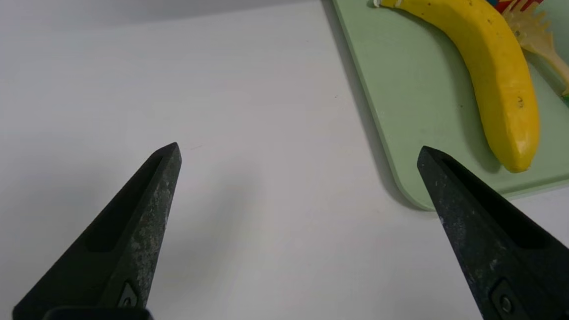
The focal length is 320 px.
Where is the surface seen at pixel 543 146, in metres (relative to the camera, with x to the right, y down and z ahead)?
(0.226, -0.012, 0.285)

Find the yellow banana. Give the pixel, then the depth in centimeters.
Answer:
[492,68], 26.8 centimeters

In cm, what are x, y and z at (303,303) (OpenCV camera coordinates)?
(1.3, 10.1, 22.4)

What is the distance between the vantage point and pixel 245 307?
21.9 centimetres

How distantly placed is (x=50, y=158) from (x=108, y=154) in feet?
0.141

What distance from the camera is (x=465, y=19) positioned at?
0.929ft

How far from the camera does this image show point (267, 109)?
27.0 cm

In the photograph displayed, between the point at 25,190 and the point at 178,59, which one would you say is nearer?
the point at 25,190

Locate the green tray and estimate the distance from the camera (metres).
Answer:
(402, 82), 0.290 metres

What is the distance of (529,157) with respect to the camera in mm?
249

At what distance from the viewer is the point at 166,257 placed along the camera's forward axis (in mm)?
224

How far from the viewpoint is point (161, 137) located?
252 mm

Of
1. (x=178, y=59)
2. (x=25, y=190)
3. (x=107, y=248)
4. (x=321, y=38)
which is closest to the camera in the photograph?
(x=107, y=248)

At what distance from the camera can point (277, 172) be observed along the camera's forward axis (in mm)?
253

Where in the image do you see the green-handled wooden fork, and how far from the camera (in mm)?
[541, 43], 307 mm

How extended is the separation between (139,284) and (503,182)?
0.289 meters

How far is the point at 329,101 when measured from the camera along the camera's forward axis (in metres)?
0.278

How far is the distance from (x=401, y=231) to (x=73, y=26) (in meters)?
0.329

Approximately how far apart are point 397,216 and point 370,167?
4.3 centimetres

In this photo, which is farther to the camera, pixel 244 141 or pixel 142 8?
pixel 142 8
